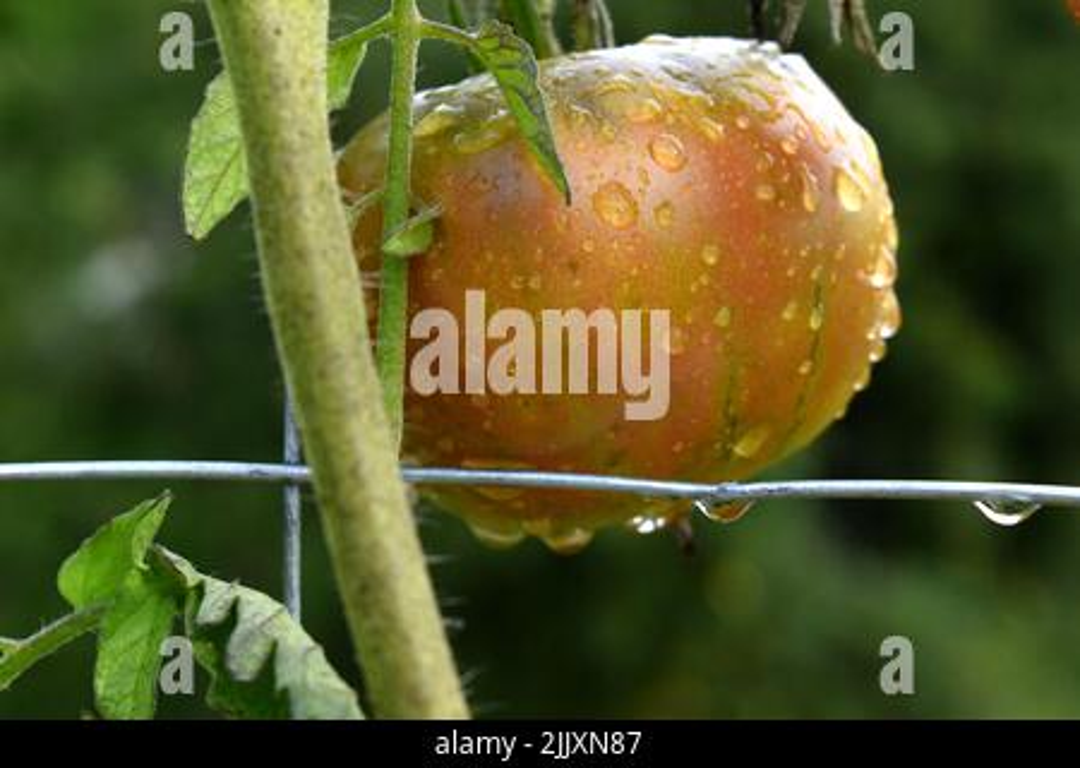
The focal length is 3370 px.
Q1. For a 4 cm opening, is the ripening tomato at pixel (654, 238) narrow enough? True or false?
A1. false

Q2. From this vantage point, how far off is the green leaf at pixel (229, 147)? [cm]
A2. 47.7 cm

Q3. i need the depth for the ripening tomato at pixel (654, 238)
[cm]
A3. 47.3 cm

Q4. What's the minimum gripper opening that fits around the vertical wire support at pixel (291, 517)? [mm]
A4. 2 mm

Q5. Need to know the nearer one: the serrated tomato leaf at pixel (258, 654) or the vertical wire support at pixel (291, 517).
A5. the serrated tomato leaf

